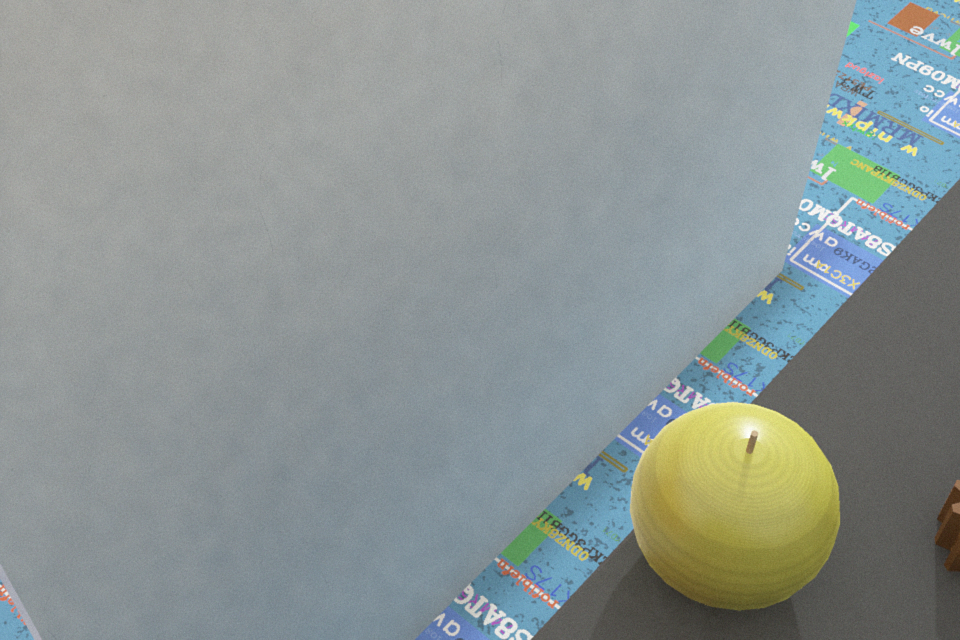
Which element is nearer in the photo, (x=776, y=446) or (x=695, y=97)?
(x=776, y=446)

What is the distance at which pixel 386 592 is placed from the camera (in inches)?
49.36

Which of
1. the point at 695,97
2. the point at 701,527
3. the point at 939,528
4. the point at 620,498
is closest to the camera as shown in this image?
the point at 701,527

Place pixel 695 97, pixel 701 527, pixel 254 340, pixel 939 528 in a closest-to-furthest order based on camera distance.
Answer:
pixel 701 527
pixel 939 528
pixel 254 340
pixel 695 97

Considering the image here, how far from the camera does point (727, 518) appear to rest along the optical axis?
421mm

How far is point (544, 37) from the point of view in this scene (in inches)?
36.81

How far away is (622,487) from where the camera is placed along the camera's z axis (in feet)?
4.969

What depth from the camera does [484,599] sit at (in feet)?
4.648

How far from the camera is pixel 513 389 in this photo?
4.051ft

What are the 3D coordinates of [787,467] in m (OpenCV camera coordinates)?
(0.104, 0.050, 0.428)

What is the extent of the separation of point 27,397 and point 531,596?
82.1cm

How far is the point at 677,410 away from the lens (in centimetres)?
159.0

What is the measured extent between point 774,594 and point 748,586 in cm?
1.2

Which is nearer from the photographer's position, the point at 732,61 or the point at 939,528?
the point at 939,528

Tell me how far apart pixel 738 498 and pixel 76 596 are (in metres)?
0.565

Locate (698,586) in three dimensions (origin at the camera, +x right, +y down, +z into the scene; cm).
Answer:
(7.5, 9.1, 43.5)

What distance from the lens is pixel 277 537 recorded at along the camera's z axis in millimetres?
1019

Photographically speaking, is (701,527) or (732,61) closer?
(701,527)

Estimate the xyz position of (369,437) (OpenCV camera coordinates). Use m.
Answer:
(-0.092, 0.097, 1.052)

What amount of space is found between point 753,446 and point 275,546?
0.666m

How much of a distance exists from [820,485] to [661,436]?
5.7 centimetres

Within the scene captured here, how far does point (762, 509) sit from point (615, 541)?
106.5cm

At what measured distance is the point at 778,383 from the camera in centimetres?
53.5
